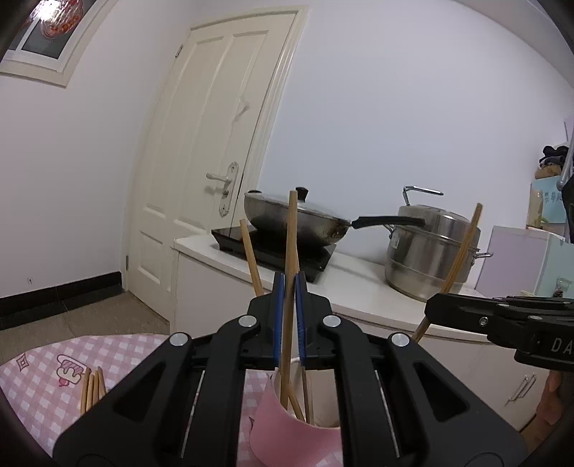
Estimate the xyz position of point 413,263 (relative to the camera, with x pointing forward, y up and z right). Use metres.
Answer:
(0.496, -0.104, 0.318)

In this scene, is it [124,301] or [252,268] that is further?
[124,301]

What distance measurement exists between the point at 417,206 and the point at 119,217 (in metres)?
1.676

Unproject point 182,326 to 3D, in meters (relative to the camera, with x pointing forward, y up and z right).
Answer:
(0.492, -0.275, -0.281)

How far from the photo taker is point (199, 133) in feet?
3.406

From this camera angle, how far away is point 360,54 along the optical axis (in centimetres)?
79.3

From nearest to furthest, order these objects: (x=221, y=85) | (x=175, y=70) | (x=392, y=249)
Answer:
(x=392, y=249) → (x=221, y=85) → (x=175, y=70)

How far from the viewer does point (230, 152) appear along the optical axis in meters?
0.982

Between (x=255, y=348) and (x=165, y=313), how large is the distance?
1.451 meters

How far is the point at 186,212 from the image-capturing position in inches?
42.39

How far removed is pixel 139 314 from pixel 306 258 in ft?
4.171

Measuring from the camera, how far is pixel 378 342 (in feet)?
0.234

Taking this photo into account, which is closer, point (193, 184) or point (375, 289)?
point (375, 289)

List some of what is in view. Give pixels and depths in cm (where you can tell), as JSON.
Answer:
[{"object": "upright wooden chopstick", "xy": [291, 230]}, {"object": "closed door", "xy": [201, 144], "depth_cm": 103.5}, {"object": "pink cup", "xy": [287, 428]}]

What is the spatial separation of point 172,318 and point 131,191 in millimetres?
1130

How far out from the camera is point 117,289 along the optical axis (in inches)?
47.97

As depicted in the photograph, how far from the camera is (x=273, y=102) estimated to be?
0.909 metres

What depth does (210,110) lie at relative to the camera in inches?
39.99
